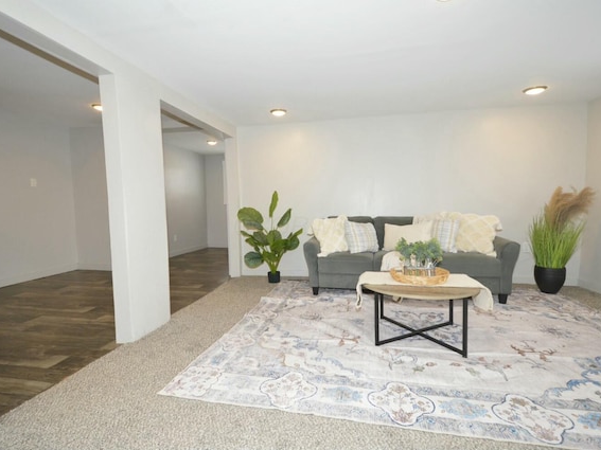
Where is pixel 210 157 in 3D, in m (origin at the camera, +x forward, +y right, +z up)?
(7.80, -2.31, 1.74)

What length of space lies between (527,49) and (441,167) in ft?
6.26

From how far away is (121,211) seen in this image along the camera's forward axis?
7.67 feet

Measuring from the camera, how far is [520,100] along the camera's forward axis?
143 inches

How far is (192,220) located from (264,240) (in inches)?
147

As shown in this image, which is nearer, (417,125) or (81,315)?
(81,315)

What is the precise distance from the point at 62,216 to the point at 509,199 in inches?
262

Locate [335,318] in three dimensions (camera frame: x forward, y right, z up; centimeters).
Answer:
(286, 33, -88)

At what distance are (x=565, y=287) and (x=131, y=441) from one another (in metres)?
4.73

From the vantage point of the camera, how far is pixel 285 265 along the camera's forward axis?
4.66 meters

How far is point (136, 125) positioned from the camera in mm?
2464

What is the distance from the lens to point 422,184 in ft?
13.9

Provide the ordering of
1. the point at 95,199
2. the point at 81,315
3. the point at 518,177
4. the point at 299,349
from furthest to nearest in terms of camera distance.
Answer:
the point at 95,199 > the point at 518,177 > the point at 81,315 > the point at 299,349

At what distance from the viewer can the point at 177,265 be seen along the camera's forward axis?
5.53 m

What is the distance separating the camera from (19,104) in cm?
377

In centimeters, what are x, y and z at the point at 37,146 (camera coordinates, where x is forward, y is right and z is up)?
(453, -392, 117)

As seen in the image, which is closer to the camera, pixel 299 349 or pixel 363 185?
pixel 299 349

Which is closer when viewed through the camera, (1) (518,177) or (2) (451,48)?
(2) (451,48)

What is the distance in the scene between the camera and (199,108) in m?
3.55

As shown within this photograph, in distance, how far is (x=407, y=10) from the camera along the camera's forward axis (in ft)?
6.09

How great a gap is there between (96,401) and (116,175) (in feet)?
5.00

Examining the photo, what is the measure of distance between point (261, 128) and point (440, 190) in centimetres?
273

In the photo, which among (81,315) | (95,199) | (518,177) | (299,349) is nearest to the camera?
(299,349)
